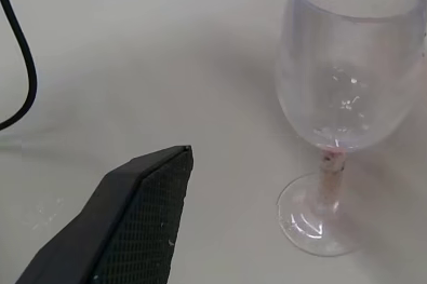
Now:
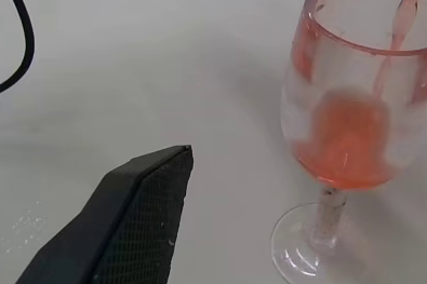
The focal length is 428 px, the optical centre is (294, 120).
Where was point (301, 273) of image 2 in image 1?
[306, 236]
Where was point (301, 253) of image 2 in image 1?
[305, 218]
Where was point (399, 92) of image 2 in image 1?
[384, 59]
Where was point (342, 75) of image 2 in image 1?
[330, 45]
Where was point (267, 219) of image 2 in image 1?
[273, 189]
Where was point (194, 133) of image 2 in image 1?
[201, 112]
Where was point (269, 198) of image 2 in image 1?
[275, 169]
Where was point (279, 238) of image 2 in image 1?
[285, 205]
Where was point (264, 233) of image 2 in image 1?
[271, 202]
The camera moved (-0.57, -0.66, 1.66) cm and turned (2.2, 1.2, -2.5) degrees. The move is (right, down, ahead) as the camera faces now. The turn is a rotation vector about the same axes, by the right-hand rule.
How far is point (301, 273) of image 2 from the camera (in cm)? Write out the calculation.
Match in image 1: (306, 236)
Lens distortion: small
With the camera's turn undone = (306, 236) rotated by (-2.2, -1.2, 2.5) degrees = (292, 254)
Parallax in y = 254 − 273 = -19 px
Pixels from centre = 254 − 120 = 134 px
Depth = (focal length × move down − pixels from centre × move ahead) ÷ parallax = (428 × (-0.66) − 134 × 1.66) ÷ (-19) = (-282.48 − 222.44) ÷ (-19) = -504.92 ÷ (-19) = 26.6 cm
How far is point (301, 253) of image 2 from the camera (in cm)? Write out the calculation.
Match in image 1: (305, 218)
Lens distortion: small
With the camera's turn undone = (305, 218) rotated by (-2.2, -1.2, 2.5) degrees = (291, 236)
Parallax in y = 236 − 253 = -17 px
Pixels from centre = 236 − 120 = 116 px
Depth = (focal length × move down − pixels from centre × move ahead) ÷ parallax = (428 × (-0.66) − 116 × 1.66) ÷ (-17) = (-282.48 − 192.56) ÷ (-17) = -475.04 ÷ (-17) = 27.9 cm
